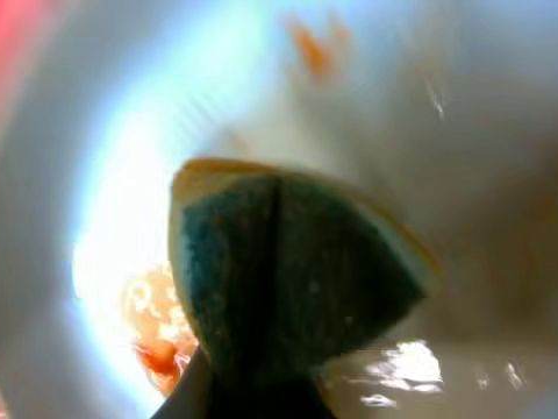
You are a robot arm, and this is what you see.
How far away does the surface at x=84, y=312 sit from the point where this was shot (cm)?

9.4

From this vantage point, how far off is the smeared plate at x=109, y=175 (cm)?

8.3

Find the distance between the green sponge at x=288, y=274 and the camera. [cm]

7.7

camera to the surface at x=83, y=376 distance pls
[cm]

9.9

